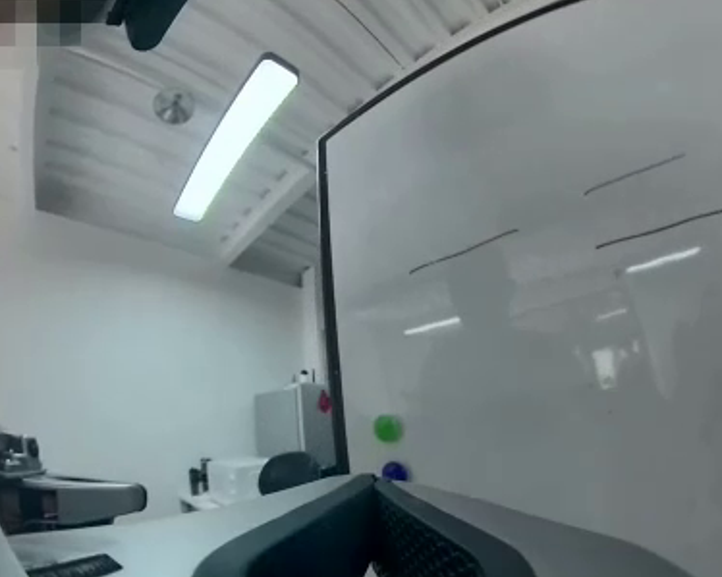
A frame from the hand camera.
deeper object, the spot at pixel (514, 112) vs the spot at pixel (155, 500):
The spot at pixel (155, 500)
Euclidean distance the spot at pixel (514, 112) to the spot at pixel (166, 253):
2.83 m
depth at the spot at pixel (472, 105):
0.36 m
